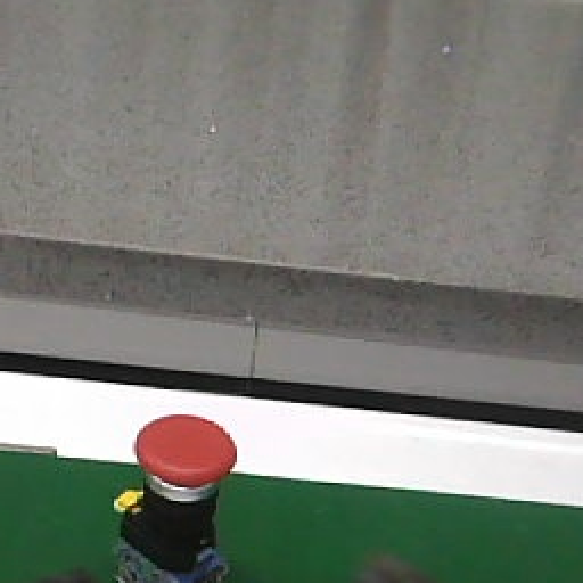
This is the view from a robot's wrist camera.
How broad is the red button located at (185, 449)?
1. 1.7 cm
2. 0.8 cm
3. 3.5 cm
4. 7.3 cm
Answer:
3
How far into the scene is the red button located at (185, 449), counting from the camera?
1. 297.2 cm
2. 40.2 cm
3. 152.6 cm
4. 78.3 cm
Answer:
2
